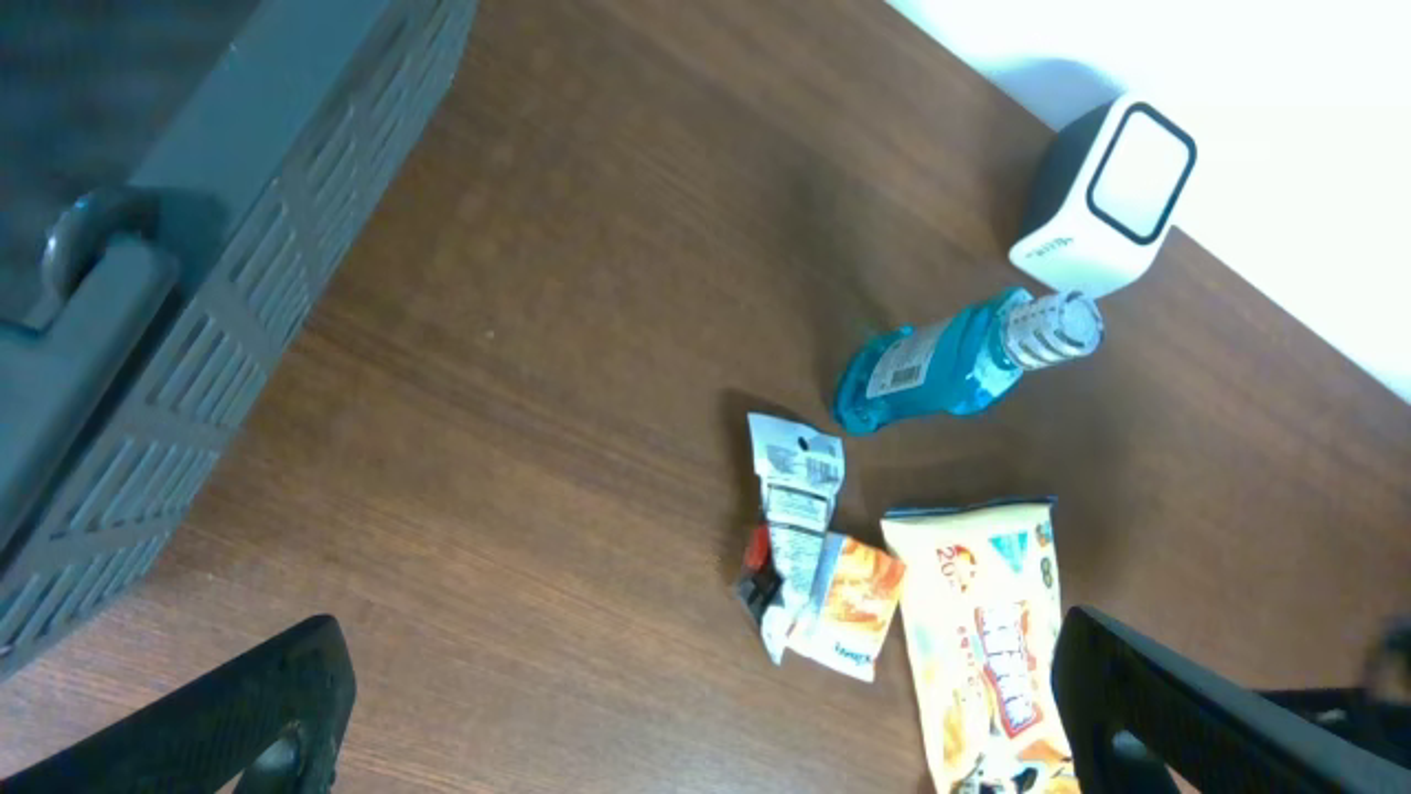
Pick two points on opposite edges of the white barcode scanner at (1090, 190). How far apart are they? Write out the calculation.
True span: about 10.1 cm
Edges: (1040, 166), (1167, 229)
Span in the image = sqrt((1167 - 1040)^2 + (229 - 166)^2) = 142 px
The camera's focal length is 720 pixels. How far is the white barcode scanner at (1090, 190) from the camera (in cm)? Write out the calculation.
Distance from the camera = focal length * true span / span in the image = 720 * 10.1 / 142 = 51.2 cm
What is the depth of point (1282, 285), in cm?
65.5
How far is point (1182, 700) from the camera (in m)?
0.070
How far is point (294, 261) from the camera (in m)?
0.237
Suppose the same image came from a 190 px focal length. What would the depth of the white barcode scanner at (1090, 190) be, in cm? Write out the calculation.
Distance from the camera = focal length * true span / span in the image = 190 * 10.1 / 142 = 13.5 cm
